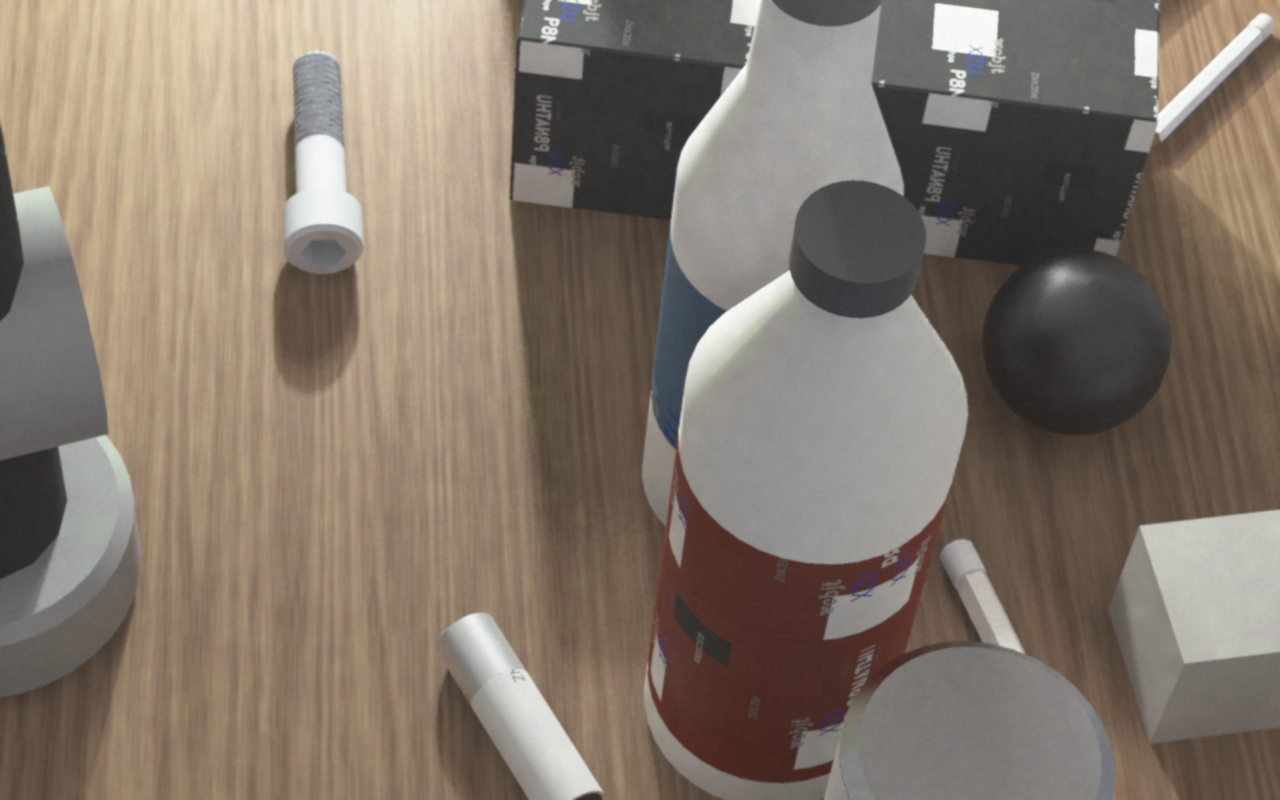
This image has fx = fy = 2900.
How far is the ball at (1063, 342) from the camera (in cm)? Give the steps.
Actual span ≈ 5.6 cm
Endpoints: (982, 342), (1170, 342)
Span in pixels = 1170 − 982 = 188 px
Distance from the camera = focal length × actual span / span in pixels = 2900 × 5.6 / 188 = 86.4 cm
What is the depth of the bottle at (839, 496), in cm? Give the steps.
Actual span ≈ 6.8 cm
Endpoints: (673, 473), (943, 511)
Span in pixels = √((943 − 673)² + (511 − 473)²) = 273 px
Distance from the camera = focal length × actual span / span in pixels = 2900 × 6.8 / 273 = 72.2 cm
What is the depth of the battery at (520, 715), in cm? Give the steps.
Actual span ≈ 1.8 cm
Endpoints: (490, 735), (544, 701)
Span in pixels = √((544 − 490)² + (735 − 701)²) = 64 px
Distance from the camera = focal length × actual span / span in pixels = 2900 × 1.8 / 64 = 81.6 cm
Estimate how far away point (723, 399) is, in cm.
69.4
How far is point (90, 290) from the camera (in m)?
0.90
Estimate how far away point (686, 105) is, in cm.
88.6
